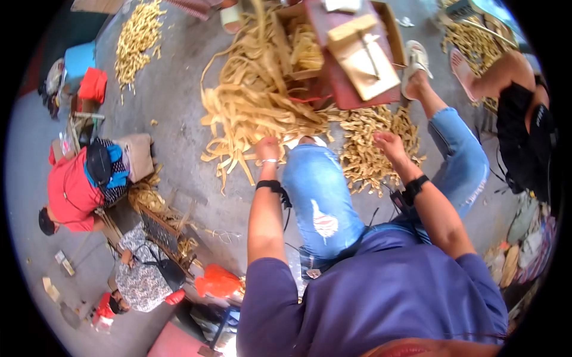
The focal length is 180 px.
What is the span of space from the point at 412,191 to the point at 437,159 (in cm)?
47.6

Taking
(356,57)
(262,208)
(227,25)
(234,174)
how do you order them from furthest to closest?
(234,174), (227,25), (262,208), (356,57)

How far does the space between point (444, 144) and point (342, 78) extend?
1.118 feet

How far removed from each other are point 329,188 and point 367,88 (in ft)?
0.57

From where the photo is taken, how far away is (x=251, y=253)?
341 mm

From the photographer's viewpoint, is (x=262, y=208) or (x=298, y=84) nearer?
(x=262, y=208)

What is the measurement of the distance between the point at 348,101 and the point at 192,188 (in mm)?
1038

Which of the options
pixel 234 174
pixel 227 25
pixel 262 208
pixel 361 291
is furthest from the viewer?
pixel 234 174

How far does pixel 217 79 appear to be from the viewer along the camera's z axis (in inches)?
28.10

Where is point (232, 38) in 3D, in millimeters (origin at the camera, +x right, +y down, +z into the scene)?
(-222, -592, 606)

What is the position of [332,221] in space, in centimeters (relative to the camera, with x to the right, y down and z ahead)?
(8.4, 8.1, 30.6)

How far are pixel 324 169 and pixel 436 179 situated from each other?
334 mm

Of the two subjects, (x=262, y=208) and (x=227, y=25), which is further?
(x=227, y=25)

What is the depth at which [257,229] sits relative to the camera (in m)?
0.37

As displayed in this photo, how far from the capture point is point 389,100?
0.824 feet

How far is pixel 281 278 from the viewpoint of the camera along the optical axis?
9.91 inches

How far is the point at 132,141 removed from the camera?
76.3cm

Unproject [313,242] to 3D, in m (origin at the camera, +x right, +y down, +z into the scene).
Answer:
(0.062, 0.139, 0.358)

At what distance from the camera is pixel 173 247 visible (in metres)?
0.86

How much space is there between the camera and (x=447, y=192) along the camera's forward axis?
0.28 m

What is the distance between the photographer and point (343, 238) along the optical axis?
349mm

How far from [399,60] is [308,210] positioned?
465mm

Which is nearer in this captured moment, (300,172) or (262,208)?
(300,172)
